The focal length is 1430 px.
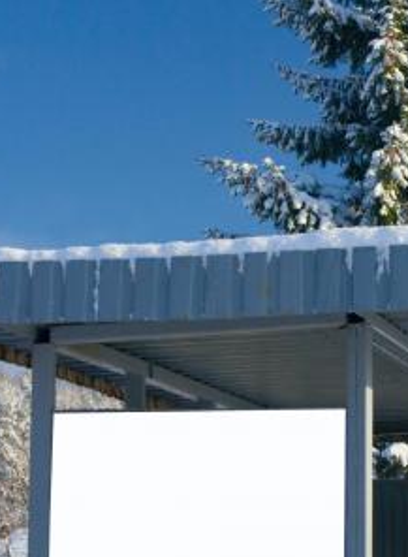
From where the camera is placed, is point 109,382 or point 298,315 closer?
point 298,315

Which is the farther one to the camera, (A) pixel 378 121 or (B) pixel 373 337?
(A) pixel 378 121

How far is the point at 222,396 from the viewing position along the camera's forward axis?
11.1 m

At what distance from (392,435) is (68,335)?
6303mm

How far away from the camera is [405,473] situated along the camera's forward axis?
16.8 m

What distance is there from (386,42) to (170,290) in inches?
429

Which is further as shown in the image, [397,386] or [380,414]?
[380,414]

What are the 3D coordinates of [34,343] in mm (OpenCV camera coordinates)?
(-940, 361, 8043)

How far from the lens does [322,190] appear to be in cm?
1813

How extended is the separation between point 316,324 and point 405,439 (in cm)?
705

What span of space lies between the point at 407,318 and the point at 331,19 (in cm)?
1168

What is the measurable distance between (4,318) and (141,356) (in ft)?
6.02

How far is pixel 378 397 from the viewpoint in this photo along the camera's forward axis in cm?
1138

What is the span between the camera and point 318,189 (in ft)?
59.5

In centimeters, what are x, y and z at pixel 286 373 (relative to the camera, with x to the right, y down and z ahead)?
(58, 67, 1006)

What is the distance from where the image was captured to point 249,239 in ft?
23.9

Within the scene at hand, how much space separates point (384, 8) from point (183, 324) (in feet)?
36.4

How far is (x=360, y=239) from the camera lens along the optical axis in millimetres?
7134

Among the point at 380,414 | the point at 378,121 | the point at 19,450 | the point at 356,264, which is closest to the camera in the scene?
the point at 356,264

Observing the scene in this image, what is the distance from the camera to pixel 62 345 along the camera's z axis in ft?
26.5

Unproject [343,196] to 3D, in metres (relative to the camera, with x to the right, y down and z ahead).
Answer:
(1.76, -1.04, 18.05)

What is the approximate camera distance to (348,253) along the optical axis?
714 cm

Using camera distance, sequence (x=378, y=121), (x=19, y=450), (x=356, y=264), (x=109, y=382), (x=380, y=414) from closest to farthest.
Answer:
(x=356, y=264) → (x=109, y=382) → (x=380, y=414) → (x=378, y=121) → (x=19, y=450)
